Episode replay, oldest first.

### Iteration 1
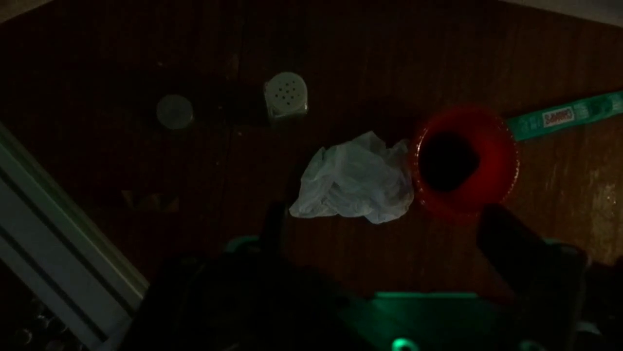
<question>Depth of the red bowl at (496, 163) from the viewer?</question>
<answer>The estimated depth of the red bowl at (496, 163) from the camera is 48 centimetres.</answer>
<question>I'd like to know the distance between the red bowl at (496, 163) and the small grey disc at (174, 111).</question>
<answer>As the crow flies, the red bowl at (496, 163) to the small grey disc at (174, 111) is 42 centimetres.</answer>

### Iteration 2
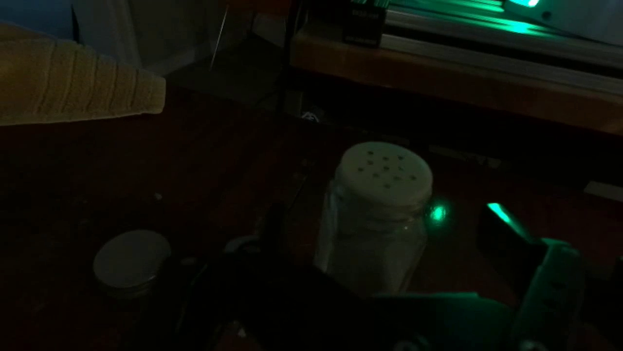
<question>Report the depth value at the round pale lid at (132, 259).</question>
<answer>The z-distance from the camera to the round pale lid at (132, 259) is 22 centimetres.</answer>

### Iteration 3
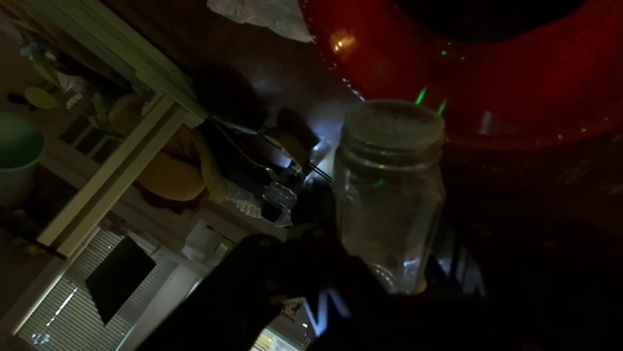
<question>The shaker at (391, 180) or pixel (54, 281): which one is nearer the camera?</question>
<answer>Comparing how far the shaker at (391, 180) and pixel (54, 281) are from the camera, the nearer is the shaker at (391, 180).</answer>
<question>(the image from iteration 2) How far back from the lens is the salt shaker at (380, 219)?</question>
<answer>The z-distance from the camera to the salt shaker at (380, 219) is 14 centimetres.</answer>

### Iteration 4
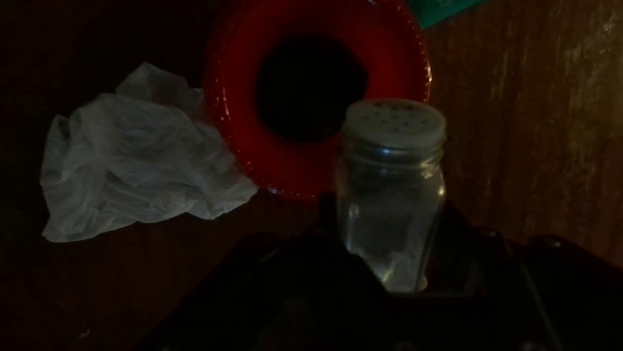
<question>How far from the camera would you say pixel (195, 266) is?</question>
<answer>In camera coordinates, pixel (195, 266) has a depth of 30 centimetres.</answer>
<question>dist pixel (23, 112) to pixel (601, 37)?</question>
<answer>As the crow flies, pixel (23, 112) to pixel (601, 37) is 45 centimetres.</answer>
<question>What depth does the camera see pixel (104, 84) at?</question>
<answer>The depth of pixel (104, 84) is 25 centimetres.</answer>
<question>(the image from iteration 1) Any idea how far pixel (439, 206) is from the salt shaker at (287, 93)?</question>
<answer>The distance from pixel (439, 206) to the salt shaker at (287, 93) is 24 centimetres.</answer>
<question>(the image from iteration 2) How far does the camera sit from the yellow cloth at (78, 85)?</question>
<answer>The distance between the lens and the yellow cloth at (78, 85) is 36 centimetres.</answer>
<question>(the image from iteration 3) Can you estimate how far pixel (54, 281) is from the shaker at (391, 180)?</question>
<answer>As the crow flies, the shaker at (391, 180) to pixel (54, 281) is 291 centimetres.</answer>
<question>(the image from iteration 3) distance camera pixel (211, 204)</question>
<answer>The range from the camera to pixel (211, 204) is 208 centimetres.</answer>
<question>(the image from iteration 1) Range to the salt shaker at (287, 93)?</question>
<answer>The camera is separated from the salt shaker at (287, 93) by 36 centimetres.</answer>
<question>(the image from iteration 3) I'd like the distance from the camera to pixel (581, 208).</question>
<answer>The distance between the lens and pixel (581, 208) is 28 centimetres.</answer>
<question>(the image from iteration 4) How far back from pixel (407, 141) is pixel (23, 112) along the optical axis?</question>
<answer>Along the optical axis, pixel (23, 112) lies beyond pixel (407, 141) by 11 centimetres.</answer>
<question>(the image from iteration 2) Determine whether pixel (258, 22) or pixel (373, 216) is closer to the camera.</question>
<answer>When pixel (258, 22) and pixel (373, 216) are compared by distance to the camera, the closer is pixel (373, 216).</answer>
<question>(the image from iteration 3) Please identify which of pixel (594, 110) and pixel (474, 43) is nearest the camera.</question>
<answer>Of pixel (594, 110) and pixel (474, 43), nearest the camera position is pixel (594, 110).</answer>
